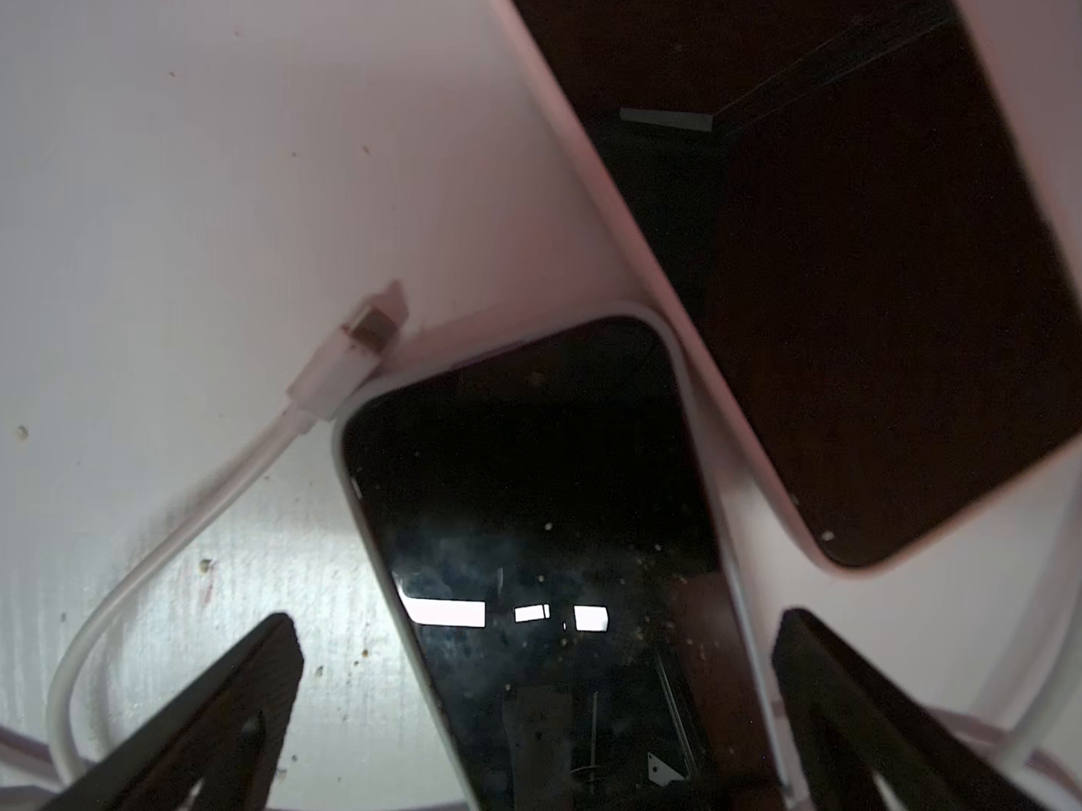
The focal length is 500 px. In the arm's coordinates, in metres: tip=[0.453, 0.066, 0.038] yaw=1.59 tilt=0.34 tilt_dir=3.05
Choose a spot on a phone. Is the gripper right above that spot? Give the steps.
Phone: pixel (546, 537)
Where the gripper would land: (530, 582)
Gap right in the image ≈ 0.003 m
Gap up in the image ≈ 0.010 m
Image right, in the arm's axes = (cos(yaw), sin(yaw)) = (cos(1.59), sin(1.59)) = (-0.019, 1.000)
Image up, in the arm's axes = (-sin(yaw), cos(yaw)) = (-1.000, -0.019)
Move = gap right × image right + gap up × image up = 0.003 × (-0.019, 1.000) + 0.010 × (-1.000, -0.019) = (-0.010, 0.003) m
New position = tip + move = (0.453, 0.066) + (-0.010, 0.003) = (0.443, 0.069) m
Length of the move = √((-0.010)² + 0.003²) = 0.010 m
Lined up (within 0.02 m)? 0.010 < 0.02, so yes
